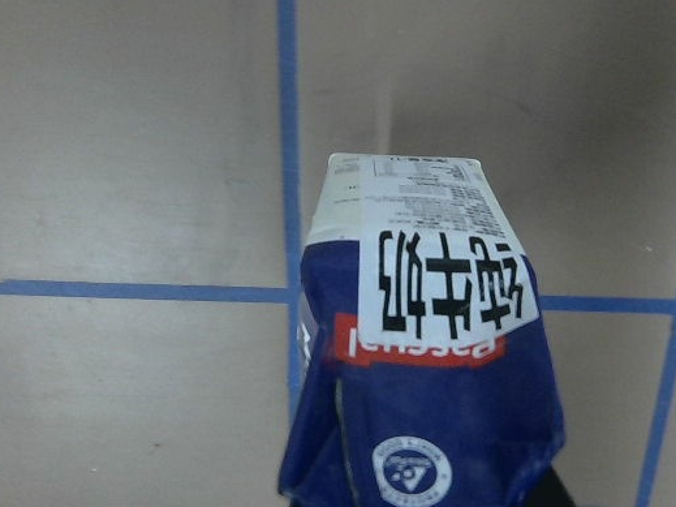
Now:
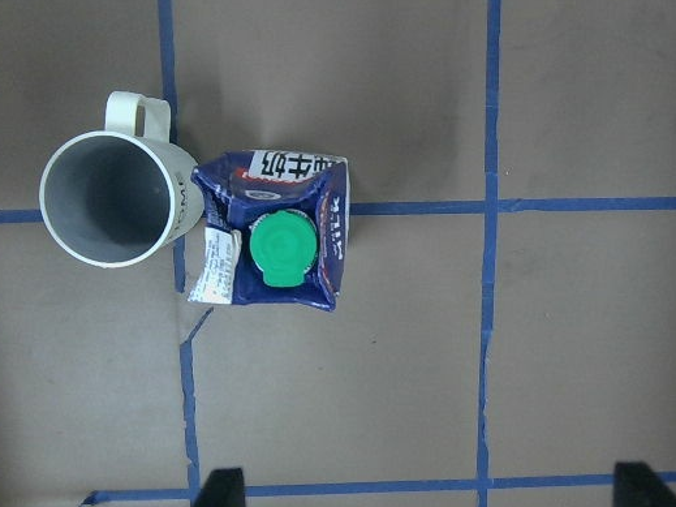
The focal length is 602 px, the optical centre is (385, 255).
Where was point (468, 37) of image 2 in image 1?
[253, 75]
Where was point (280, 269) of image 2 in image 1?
out of view
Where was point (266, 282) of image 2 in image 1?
out of view
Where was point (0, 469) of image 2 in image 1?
out of view
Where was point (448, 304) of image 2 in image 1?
[244, 407]
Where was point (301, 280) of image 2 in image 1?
out of view
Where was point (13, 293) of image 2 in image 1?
out of view
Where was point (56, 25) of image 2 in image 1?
out of view
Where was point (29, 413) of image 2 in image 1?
out of view
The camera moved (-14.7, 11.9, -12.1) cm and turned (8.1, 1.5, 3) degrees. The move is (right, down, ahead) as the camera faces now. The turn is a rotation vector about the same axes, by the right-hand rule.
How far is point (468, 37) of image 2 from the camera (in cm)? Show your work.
In image 1: (253, 75)
Lens distortion: small
Without the rotation = (253, 75) rotated by (-8.1, -1.5, -3) degrees = (234, 171)
Shift in x = 234 - 468 = -234 px
Pixels from centre = 234 - 385 = -151 px
Depth = (focal length × move right - pixels from centre × move ahead) / shift = (602 × (-14.7) - (-151) × (-12.1)) / (-234) = (-8849.4 - 1827.1) / (-234) = -10676.5 / (-234) = 45.6 cm
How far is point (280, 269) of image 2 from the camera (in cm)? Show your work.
In image 1: out of view, so can't triangulate
Depth ≈ 28.5 cm
